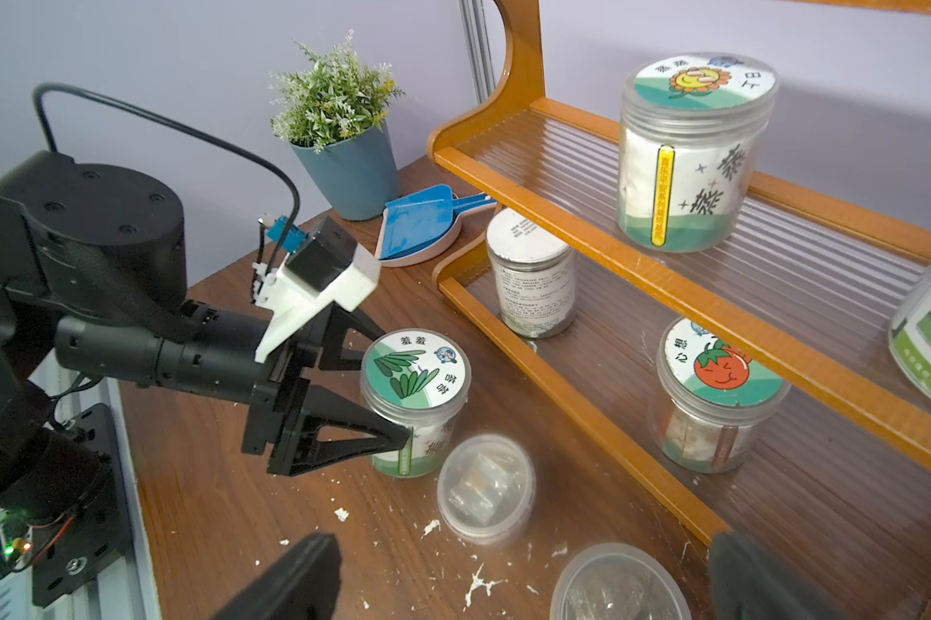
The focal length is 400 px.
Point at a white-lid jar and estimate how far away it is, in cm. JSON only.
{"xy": [695, 100], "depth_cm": 22.0}
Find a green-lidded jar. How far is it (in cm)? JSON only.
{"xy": [414, 367], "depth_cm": 32.2}
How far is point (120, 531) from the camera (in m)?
0.362
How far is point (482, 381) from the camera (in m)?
0.428
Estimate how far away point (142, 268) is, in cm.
21.0
